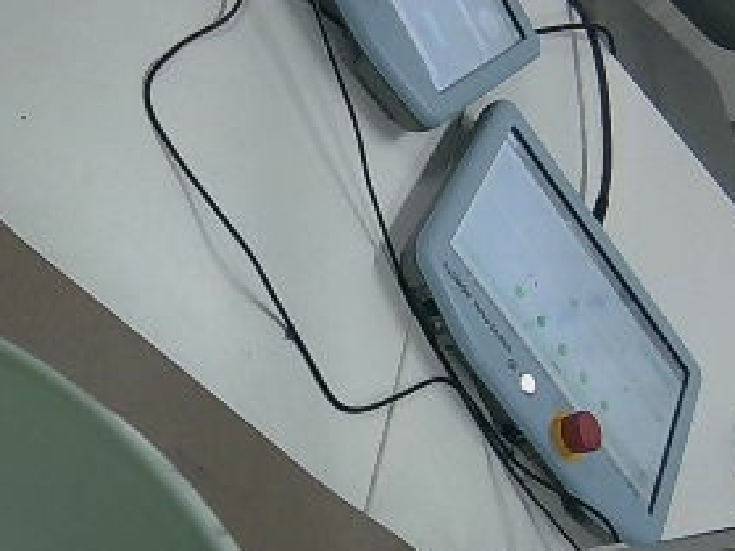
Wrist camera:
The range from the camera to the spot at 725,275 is 1.255 metres.
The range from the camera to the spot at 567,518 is 0.898 metres.
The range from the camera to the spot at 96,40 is 0.688 metres.
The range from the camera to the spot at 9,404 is 0.212 metres.
